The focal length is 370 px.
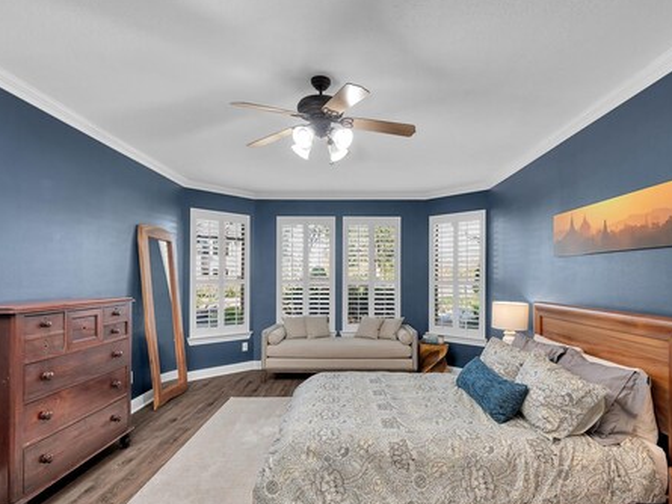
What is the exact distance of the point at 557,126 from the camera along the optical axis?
3.26 m

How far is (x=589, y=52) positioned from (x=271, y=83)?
1984 millimetres

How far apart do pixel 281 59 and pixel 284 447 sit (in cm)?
224

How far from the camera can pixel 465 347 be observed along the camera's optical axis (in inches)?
207

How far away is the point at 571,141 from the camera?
10.7 feet

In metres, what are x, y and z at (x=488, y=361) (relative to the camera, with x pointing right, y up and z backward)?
(1.21, -0.87, -2.80)

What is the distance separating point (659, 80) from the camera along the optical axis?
7.56ft

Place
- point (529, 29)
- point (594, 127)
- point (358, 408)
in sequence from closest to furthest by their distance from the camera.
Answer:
point (529, 29) < point (358, 408) < point (594, 127)

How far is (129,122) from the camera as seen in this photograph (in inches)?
138

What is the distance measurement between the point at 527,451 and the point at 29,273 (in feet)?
11.9

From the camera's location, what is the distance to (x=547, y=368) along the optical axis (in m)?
2.19

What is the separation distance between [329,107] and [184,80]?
1.12 meters

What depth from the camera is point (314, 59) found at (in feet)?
7.64

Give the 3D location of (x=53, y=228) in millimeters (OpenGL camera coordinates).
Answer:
(-2320, 175, -3202)

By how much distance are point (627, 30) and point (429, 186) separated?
3553mm

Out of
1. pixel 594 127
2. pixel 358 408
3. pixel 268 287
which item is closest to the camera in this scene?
pixel 358 408

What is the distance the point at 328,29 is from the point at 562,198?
2.59 m

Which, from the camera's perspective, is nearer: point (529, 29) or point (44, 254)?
point (529, 29)

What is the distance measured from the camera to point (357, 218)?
242 inches

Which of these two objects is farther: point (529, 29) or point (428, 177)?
point (428, 177)

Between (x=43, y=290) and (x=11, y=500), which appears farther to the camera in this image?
(x=43, y=290)

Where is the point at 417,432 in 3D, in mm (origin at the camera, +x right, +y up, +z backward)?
(462, -1017, -1986)

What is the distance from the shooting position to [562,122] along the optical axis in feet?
10.5
